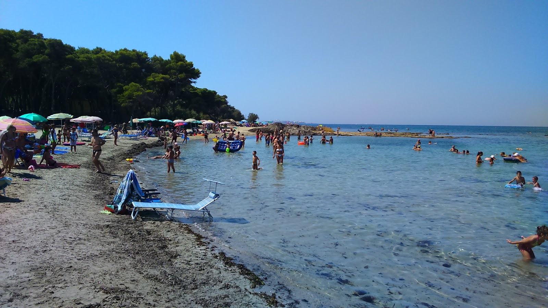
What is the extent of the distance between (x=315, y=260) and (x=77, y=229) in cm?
421

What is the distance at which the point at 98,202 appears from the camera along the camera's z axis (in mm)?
8242

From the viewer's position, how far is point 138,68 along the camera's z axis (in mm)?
46281

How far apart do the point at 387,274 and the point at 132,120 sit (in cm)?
3733

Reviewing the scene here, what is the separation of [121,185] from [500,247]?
8.13 meters

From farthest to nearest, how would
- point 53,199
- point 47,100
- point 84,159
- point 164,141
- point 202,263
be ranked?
point 47,100, point 164,141, point 84,159, point 53,199, point 202,263

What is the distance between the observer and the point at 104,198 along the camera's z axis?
879cm

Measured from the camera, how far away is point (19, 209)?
6715 millimetres

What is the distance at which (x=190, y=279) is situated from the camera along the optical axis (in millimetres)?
4727

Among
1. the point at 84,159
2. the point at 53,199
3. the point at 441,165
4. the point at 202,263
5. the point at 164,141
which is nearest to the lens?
the point at 202,263

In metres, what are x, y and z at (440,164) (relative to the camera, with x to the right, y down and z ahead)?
(10.86, 0.68, 22.56)

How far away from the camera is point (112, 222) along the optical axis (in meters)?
6.82

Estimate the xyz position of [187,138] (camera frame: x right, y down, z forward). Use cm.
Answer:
(-903, -159, 3603)

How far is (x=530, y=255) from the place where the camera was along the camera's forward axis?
630 centimetres

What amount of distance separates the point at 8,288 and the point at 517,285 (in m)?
6.85

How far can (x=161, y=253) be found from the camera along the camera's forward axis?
558cm

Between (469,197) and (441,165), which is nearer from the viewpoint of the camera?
(469,197)

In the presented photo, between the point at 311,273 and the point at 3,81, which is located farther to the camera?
the point at 3,81

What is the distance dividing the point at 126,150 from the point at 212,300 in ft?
62.6

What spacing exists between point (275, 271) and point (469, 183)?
41.9 ft

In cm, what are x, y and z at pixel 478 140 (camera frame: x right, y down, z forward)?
(3401, -225, 5766)

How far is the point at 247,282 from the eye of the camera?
15.9 ft
